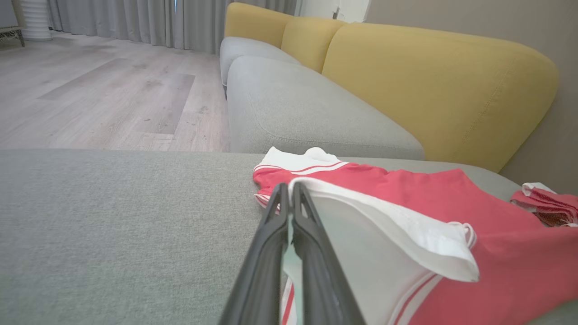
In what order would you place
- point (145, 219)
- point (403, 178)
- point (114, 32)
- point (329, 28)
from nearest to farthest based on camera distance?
1. point (145, 219)
2. point (403, 178)
3. point (329, 28)
4. point (114, 32)

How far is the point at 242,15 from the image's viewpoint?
2.224m

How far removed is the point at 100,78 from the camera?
1.472 meters

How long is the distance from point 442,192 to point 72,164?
0.506 meters

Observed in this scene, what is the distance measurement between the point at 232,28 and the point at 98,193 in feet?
8.560

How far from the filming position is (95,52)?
201.5 centimetres

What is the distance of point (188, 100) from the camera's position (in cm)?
146.4

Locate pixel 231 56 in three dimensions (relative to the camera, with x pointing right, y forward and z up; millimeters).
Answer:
(-396, 1508, 798)

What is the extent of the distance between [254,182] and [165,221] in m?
0.108

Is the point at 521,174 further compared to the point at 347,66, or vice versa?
the point at 347,66

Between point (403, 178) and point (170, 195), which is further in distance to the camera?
point (403, 178)

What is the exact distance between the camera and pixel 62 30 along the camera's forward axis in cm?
249.0

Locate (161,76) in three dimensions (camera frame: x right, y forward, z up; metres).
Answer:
(-1.039, 1.775, 0.784)

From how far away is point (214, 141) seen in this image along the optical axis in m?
1.094

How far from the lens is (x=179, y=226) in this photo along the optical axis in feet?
0.647

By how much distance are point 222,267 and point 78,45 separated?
3.094m

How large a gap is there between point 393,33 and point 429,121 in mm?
483

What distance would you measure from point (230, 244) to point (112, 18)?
3762mm

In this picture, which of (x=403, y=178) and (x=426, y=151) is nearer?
(x=403, y=178)

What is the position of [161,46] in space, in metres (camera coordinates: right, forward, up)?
(-1.680, 2.840, 1.656)

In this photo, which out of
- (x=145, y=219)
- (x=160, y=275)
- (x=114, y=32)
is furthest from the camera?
(x=114, y=32)

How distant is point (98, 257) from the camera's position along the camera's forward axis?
6.28 inches

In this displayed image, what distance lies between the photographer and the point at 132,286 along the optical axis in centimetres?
14.8
